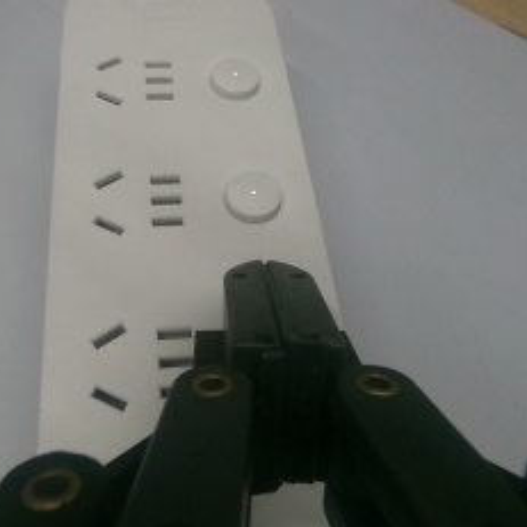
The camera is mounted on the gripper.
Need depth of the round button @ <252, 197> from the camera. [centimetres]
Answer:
Roughly 12 centimetres from the viewpoint.
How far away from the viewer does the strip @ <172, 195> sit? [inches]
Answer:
About 5 inches from the camera.
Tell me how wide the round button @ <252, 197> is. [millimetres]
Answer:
Looks like 14 millimetres.
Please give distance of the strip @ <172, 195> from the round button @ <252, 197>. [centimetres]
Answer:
approx 2 centimetres
